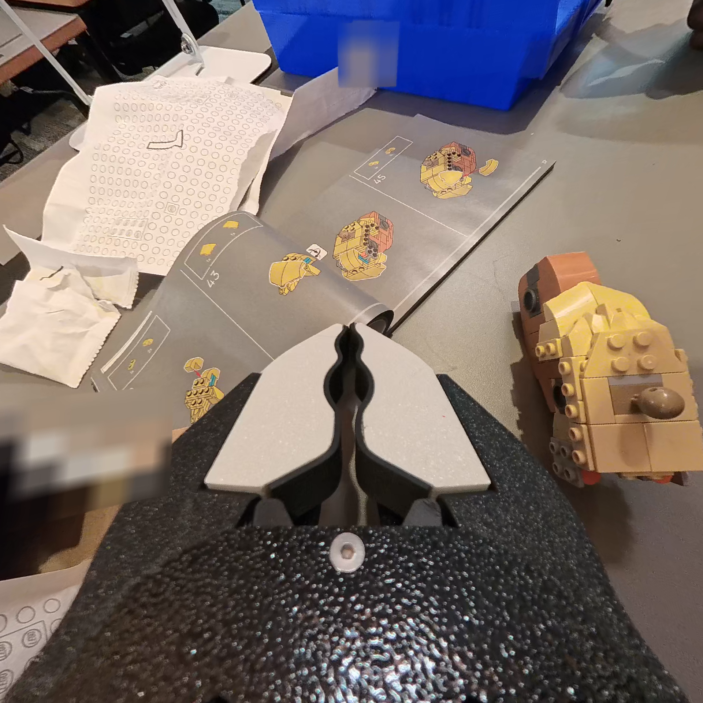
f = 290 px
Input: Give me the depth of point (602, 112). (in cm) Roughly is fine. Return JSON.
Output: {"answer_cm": 23}
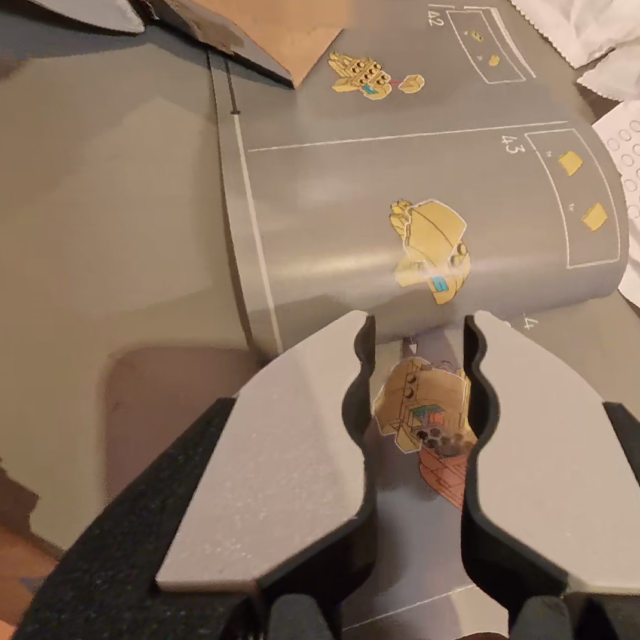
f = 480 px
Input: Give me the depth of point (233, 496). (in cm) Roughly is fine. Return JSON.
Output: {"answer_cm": 8}
